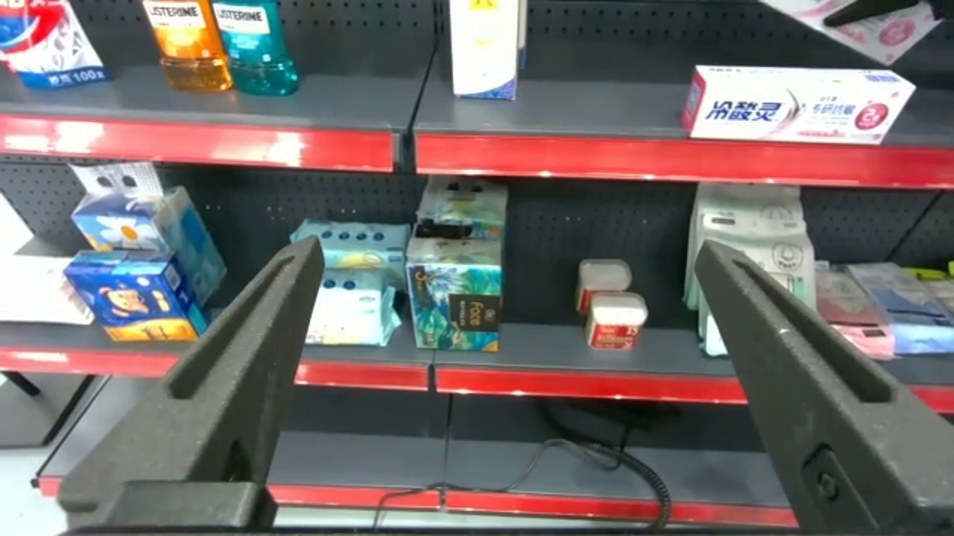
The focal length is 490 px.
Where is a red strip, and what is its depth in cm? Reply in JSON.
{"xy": [196, 142], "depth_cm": 49.9}
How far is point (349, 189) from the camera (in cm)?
88.5
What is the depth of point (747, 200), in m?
0.848
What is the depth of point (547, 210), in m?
0.893
